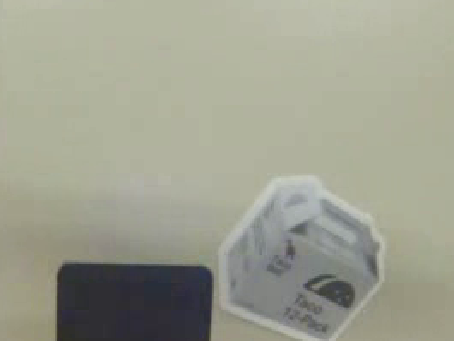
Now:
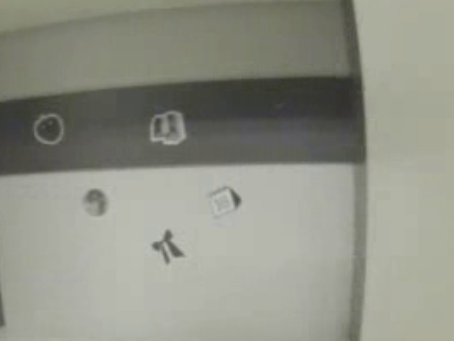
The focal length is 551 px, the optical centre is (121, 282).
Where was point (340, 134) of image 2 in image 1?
hidden
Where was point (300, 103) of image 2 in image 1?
hidden
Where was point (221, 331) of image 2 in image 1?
out of view
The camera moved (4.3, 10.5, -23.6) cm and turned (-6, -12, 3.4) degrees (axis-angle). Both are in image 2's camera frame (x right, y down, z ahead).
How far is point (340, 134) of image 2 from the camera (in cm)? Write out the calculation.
Same point in image 1: hidden, so can't triangulate
Depth by eye ≈ 62.4 cm
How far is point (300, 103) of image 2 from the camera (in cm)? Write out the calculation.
Same point in image 1: hidden, so can't triangulate
Depth by eye ≈ 62.8 cm
